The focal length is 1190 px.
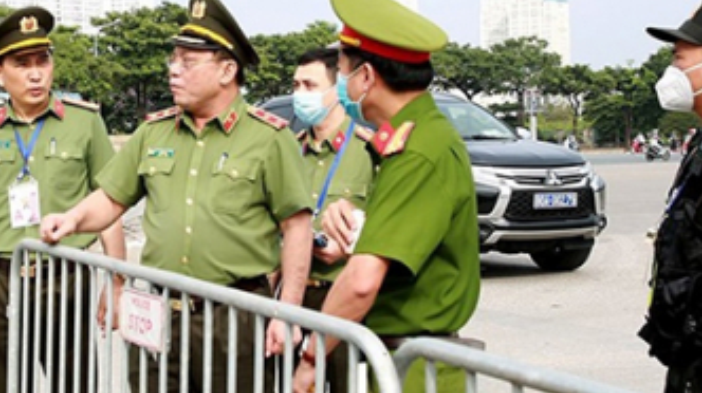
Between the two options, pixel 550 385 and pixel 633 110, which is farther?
pixel 633 110

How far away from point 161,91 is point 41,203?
58.3 metres

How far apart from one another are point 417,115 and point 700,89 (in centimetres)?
88

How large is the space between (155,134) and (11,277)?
0.70 m

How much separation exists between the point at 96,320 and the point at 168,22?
2304 inches

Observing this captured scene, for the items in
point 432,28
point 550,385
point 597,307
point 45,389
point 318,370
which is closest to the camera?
point 550,385

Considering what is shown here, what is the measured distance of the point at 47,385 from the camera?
3.79m

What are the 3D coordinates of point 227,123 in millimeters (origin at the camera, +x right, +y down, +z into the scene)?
(-412, -243, 3938)

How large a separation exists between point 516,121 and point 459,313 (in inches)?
3029

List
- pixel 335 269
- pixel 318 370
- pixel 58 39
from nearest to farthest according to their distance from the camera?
pixel 318 370, pixel 335 269, pixel 58 39

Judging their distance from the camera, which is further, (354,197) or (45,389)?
(354,197)

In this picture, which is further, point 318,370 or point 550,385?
point 318,370

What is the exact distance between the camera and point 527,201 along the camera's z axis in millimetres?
10750

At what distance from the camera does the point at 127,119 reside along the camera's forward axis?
208 ft

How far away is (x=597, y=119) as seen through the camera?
255ft

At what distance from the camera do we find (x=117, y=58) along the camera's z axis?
60.8m

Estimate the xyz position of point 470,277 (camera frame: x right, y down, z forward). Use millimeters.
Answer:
(314, 215, 3184)

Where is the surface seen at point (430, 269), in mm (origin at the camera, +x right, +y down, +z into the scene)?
(203, 189, 3101)

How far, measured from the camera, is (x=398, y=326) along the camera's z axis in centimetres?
310

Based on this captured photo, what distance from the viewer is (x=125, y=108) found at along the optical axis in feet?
208

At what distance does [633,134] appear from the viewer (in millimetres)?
78238

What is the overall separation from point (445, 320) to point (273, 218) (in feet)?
3.27

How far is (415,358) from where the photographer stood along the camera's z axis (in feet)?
8.61
